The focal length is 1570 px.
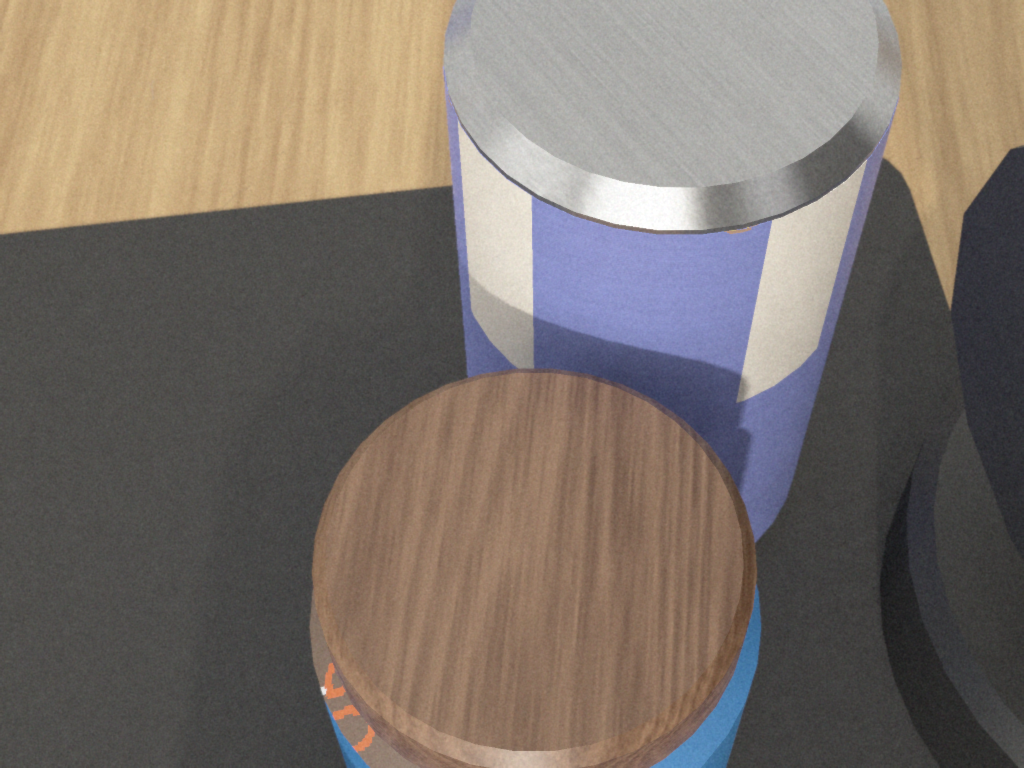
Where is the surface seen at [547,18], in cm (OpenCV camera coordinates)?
(0.5, -5.2, 22.5)

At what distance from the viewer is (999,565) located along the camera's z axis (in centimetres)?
27.3

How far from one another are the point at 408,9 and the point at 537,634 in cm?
23.2

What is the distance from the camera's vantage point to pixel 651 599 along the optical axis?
0.678 ft

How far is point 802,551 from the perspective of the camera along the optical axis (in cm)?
31.4

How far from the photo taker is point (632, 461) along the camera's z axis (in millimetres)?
218

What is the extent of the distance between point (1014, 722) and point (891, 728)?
0.125 feet

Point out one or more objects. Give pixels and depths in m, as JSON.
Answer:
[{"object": "can", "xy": [670, 200], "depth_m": 0.209}]

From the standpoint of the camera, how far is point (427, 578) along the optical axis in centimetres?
20.9

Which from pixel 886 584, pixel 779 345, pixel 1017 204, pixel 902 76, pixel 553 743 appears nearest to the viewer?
pixel 553 743

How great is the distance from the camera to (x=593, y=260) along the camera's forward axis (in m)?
0.219

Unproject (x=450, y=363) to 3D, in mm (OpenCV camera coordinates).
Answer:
(-13, -4, 339)

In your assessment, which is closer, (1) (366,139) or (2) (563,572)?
(2) (563,572)

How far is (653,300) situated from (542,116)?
3.1 centimetres

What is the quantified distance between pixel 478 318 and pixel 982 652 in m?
0.102

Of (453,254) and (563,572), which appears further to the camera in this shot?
(453,254)

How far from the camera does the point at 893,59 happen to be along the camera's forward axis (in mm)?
223

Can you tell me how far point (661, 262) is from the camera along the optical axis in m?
0.216
